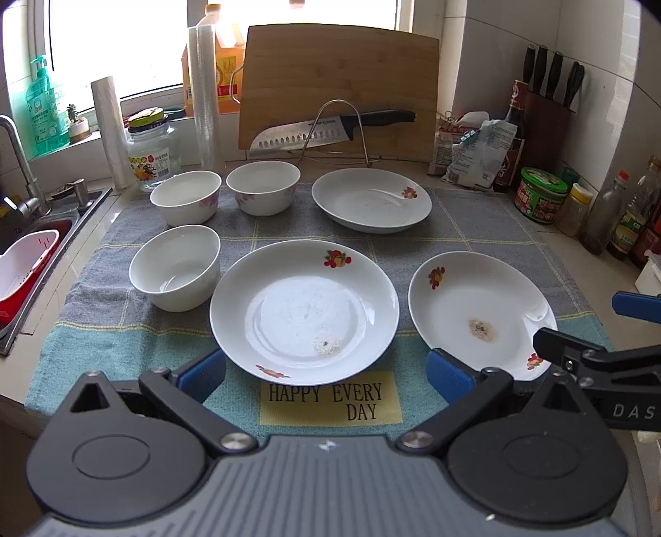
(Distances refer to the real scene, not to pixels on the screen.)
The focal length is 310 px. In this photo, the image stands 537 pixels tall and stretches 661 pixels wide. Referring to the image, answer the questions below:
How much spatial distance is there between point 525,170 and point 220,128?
0.62 metres

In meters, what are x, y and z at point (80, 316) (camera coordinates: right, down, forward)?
(-0.310, 0.050, 0.294)

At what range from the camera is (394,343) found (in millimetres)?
304

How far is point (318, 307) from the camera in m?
0.33

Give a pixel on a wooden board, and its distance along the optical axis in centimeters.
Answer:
(339, 86), 46.7 centimeters

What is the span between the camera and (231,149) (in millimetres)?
590

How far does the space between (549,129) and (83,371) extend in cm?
85.6

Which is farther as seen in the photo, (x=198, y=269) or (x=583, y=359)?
(x=198, y=269)

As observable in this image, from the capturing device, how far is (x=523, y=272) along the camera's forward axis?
387 mm

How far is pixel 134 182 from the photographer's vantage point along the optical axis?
53.6 cm

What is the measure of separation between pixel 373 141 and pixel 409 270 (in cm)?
26.2

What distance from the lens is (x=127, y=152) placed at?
45.9 centimetres

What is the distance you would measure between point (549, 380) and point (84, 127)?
2.937 feet

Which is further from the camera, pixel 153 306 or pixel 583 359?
pixel 153 306

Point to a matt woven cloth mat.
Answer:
(474, 223)

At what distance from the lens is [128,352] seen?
10.65 inches

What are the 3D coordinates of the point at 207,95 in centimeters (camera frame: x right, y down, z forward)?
(-20.9, -31.5, 44.0)

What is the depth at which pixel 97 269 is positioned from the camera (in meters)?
0.35

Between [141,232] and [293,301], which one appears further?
[141,232]
